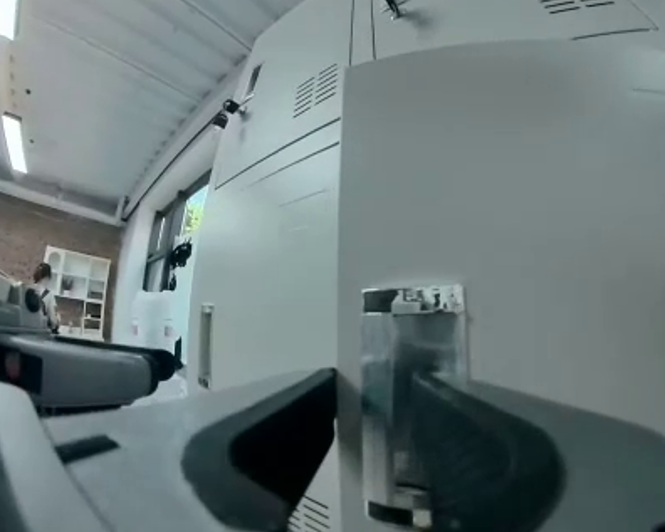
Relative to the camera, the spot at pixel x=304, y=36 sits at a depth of 33.4 centimetres.
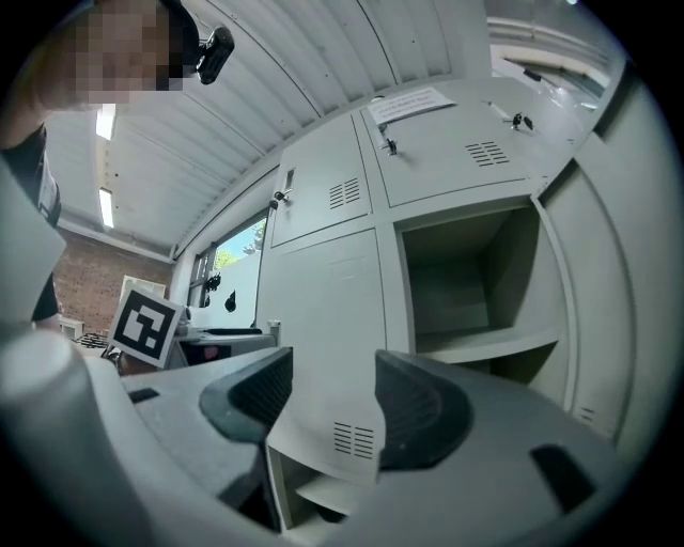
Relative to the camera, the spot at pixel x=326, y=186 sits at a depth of 34.9 centimetres.
